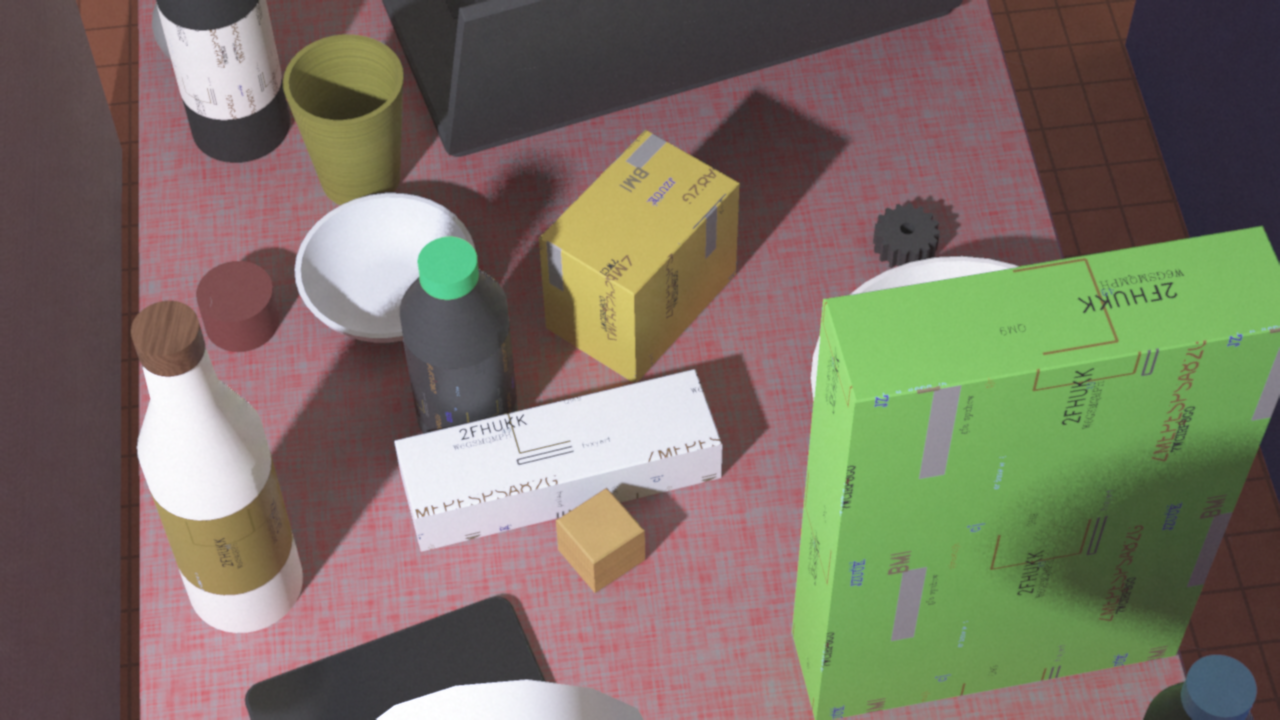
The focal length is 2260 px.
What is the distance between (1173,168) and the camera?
86.63 inches

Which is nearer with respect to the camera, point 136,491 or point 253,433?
point 253,433

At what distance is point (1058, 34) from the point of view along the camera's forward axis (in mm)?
2325

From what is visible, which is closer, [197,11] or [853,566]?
[853,566]

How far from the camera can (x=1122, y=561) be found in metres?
1.061

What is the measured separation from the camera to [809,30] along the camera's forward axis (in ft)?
4.437

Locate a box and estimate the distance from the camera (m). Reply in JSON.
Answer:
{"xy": [639, 255], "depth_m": 1.204}

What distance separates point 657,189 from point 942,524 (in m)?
0.311

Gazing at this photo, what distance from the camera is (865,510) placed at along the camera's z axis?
3.194ft

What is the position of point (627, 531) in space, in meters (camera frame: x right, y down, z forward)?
(-0.006, 0.089, 1.168)

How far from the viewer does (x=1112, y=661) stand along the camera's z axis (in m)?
1.151

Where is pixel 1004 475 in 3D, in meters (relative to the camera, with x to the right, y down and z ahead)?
(0.157, 0.050, 0.972)

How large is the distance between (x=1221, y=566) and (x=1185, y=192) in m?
0.396

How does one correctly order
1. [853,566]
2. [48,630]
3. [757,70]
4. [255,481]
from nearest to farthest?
[853,566] < [255,481] < [757,70] < [48,630]

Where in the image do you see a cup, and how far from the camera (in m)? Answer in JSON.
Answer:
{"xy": [348, 93], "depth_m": 1.323}

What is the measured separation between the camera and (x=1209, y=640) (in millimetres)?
1928

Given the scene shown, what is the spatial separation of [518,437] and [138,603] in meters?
0.863

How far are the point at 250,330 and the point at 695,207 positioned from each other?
259 millimetres

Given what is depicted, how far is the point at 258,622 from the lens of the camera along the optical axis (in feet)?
3.836
